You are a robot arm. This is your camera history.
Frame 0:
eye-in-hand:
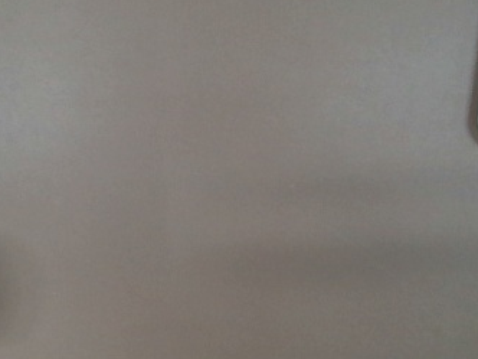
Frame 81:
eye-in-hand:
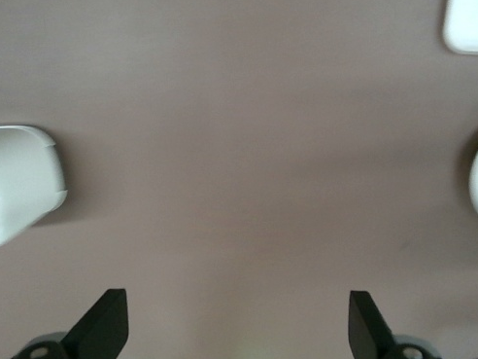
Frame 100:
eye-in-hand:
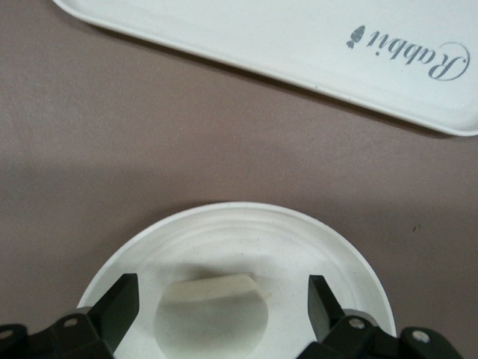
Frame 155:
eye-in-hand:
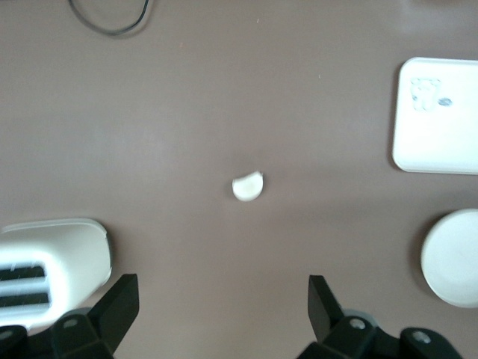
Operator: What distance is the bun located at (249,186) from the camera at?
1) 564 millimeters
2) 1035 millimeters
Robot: 1
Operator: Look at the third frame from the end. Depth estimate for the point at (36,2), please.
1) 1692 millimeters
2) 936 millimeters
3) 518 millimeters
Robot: 3
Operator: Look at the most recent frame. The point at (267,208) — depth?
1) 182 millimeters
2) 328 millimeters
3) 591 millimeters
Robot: 3
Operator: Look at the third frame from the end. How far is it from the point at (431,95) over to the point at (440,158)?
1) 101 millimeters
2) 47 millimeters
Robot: 1
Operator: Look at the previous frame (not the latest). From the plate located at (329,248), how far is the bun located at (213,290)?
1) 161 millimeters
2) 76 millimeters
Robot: 2
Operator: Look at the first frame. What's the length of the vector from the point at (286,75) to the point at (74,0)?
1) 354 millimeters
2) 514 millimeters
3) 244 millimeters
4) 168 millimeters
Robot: 3
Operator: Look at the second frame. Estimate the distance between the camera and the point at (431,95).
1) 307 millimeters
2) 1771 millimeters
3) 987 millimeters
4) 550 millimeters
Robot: 4
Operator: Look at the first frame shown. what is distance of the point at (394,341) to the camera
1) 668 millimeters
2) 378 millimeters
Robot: 1
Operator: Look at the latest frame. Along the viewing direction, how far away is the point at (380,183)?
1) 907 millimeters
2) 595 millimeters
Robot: 2
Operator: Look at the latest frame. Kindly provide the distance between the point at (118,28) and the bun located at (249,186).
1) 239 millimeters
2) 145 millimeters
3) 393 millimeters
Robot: 3
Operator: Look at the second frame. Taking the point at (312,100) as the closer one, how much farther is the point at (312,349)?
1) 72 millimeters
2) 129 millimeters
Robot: 2
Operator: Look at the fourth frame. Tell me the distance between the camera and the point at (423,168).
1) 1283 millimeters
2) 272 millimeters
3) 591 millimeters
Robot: 3
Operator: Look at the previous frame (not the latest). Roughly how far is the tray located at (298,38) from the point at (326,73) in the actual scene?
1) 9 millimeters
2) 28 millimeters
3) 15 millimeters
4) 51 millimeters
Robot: 2
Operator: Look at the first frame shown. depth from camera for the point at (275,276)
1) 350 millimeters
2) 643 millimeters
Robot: 2
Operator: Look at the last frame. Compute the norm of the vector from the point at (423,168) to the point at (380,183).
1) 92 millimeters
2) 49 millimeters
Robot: 1
